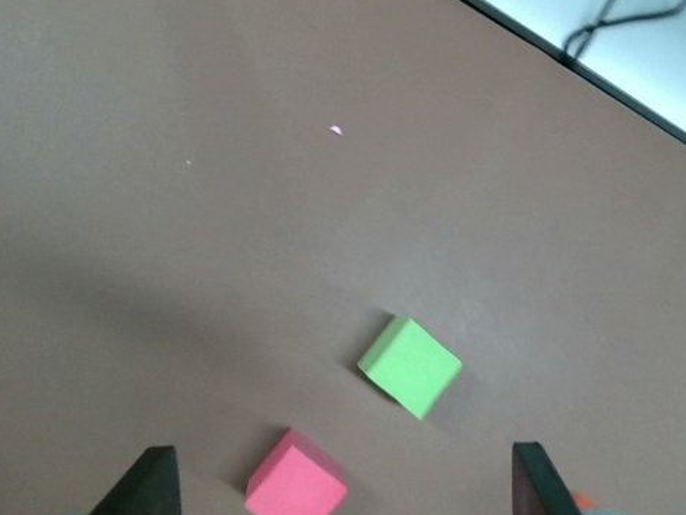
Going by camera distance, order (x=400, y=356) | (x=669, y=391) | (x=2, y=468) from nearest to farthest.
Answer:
(x=400, y=356) < (x=2, y=468) < (x=669, y=391)

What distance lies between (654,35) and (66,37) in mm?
563

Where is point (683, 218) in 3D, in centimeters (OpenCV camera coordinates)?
(35.0, -4.0, 55.3)

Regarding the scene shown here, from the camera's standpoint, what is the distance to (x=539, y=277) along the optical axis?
0.541 m

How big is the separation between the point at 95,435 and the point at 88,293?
0.404 ft

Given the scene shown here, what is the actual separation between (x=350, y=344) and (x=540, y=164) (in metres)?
0.257

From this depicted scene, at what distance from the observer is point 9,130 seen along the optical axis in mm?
521

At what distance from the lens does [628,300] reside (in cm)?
54.4

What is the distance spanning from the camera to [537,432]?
1.743ft

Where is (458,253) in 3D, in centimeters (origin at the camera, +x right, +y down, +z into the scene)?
(11.1, -0.4, 53.8)

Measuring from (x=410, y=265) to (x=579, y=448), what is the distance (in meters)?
0.241

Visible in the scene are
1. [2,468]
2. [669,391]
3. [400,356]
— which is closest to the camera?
[400,356]

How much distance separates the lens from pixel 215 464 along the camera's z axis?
51.2 cm

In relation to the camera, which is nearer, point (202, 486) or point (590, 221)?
point (202, 486)

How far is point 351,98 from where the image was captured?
54.1cm

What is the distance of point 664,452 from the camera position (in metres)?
0.536

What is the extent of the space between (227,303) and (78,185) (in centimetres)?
17.0

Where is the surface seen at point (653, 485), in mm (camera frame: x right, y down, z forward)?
(303, 223, 534)

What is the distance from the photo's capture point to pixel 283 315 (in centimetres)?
52.4

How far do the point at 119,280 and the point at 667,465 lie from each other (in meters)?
0.550

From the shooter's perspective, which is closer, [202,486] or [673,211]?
[202,486]

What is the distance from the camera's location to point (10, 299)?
51.2 cm

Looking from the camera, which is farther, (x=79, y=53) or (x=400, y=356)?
(x=79, y=53)
